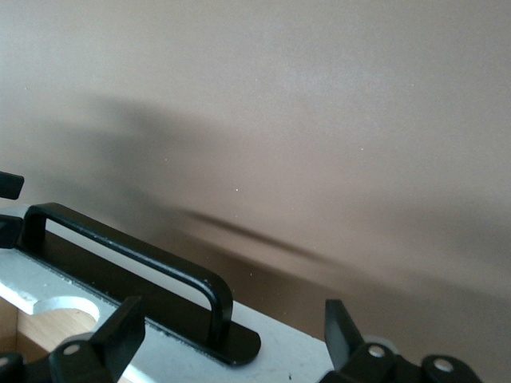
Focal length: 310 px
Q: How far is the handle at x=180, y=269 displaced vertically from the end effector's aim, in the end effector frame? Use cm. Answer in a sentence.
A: The vertical component of the handle at x=180, y=269's offset from the gripper axis, in the wrist image, is 1.7 centimeters up.
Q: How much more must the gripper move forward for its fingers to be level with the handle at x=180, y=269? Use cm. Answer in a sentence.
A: Projected onto the approach axis, the distance from the fingertips to the handle at x=180, y=269 comes to 0.7 centimeters.
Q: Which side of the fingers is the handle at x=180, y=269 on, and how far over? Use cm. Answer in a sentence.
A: The side-to-side move that centers the gripper on the handle at x=180, y=269 is 3.1 centimeters left.
